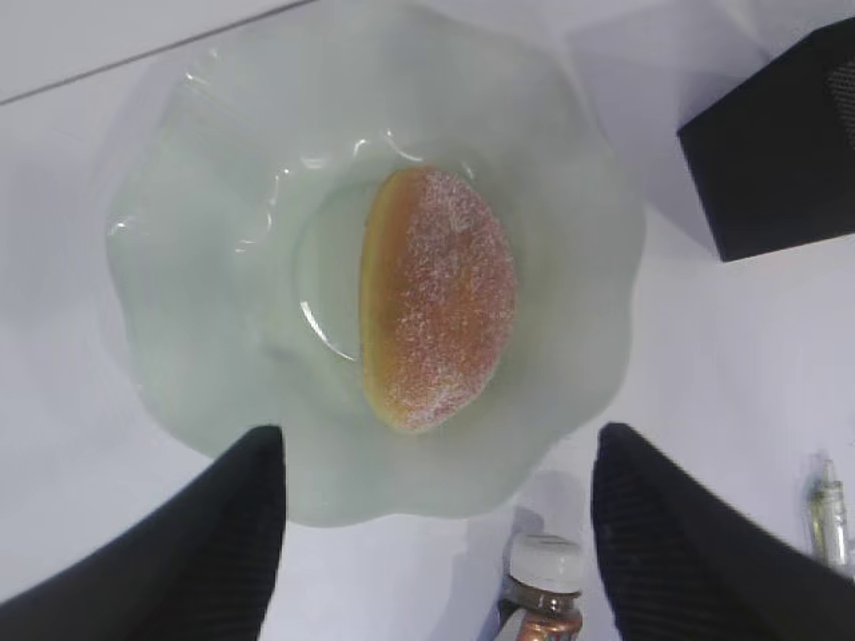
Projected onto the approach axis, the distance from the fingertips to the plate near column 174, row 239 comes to 17 centimetres.
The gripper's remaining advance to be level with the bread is 14 centimetres.
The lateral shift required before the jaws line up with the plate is 11 centimetres left.
